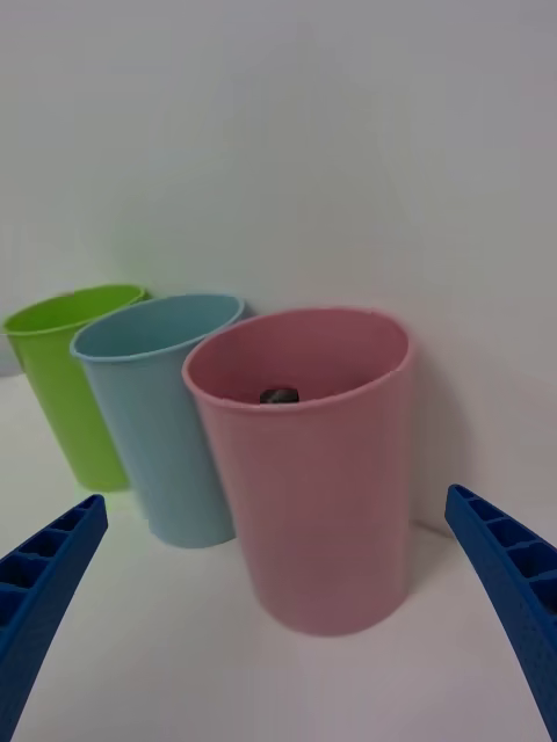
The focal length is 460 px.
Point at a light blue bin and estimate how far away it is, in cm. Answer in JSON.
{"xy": [163, 417], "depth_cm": 38.5}
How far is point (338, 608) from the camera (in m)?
0.347
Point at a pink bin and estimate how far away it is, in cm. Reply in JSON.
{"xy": [319, 487], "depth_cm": 29.0}
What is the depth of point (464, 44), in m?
0.263
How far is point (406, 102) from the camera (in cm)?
29.6
